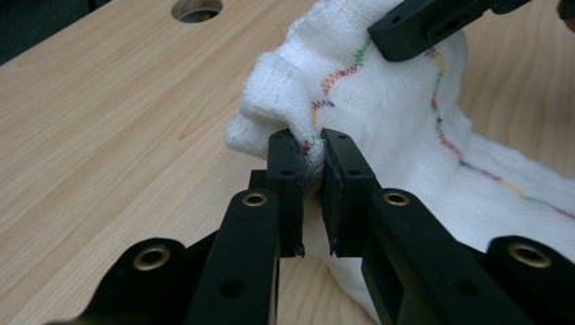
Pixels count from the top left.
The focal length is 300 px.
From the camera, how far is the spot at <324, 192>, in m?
Roughly 0.098 m.

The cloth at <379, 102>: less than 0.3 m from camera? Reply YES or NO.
YES.

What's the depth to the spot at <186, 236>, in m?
Roughly 0.165 m.

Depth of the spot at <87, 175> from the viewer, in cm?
Roughly 18.7 cm.

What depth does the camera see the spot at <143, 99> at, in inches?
Roughly 8.7 in.

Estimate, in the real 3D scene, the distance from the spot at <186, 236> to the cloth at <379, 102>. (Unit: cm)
Roughly 12.4 cm.

